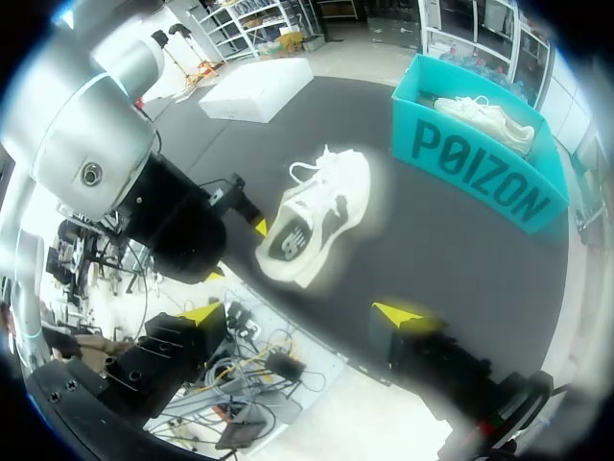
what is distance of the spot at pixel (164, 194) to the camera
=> I'd estimate 5.4 in.
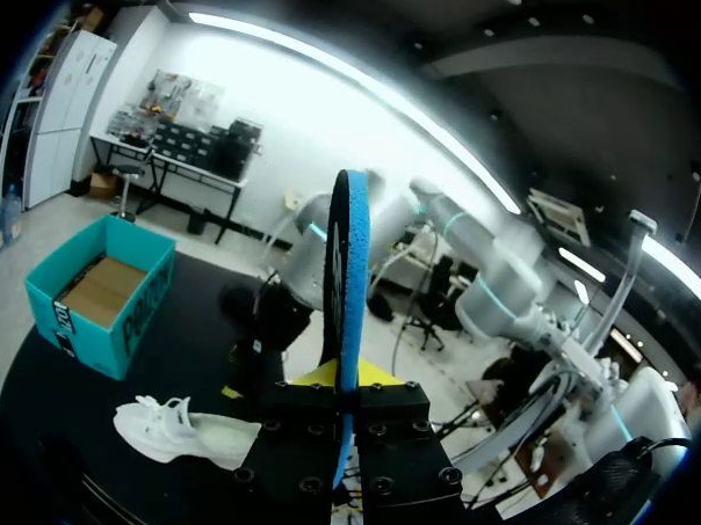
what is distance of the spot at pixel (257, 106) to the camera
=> I'd estimate 93.0 in.
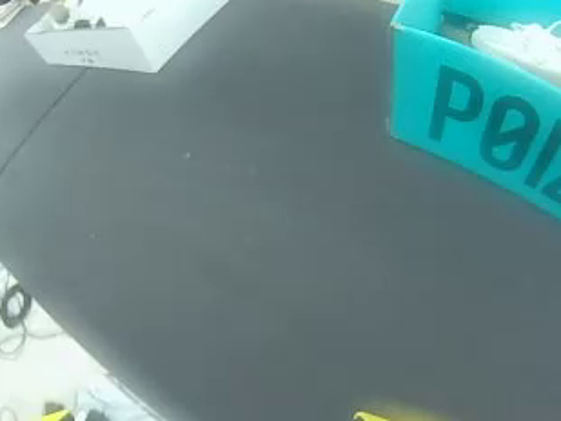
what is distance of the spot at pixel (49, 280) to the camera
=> I'd estimate 16.9 in.
